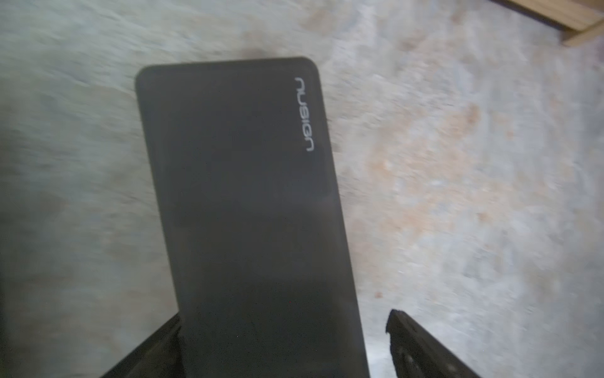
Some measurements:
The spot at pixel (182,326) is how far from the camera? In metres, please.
0.074 metres.
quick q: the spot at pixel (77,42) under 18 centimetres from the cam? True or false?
True.
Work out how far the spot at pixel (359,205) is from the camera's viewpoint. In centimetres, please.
11.6 centimetres.
